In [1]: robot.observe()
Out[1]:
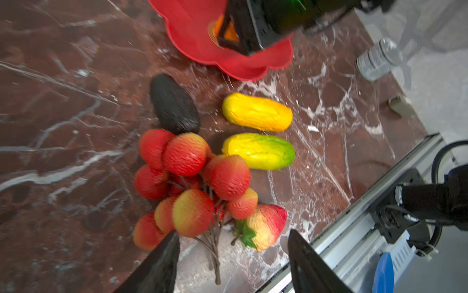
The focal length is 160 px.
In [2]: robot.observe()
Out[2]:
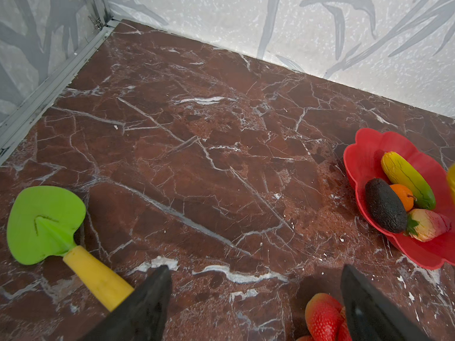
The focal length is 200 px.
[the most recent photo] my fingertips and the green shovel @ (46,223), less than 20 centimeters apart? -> No.
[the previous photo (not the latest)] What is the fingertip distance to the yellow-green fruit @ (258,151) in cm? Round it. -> The gap is 14 centimeters.
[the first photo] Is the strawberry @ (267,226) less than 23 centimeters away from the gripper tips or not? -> Yes.
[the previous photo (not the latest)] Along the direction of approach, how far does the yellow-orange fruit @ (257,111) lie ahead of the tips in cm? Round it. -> The yellow-orange fruit @ (257,111): 19 centimeters.
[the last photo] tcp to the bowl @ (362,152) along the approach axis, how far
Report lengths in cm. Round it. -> 31 centimeters ahead.
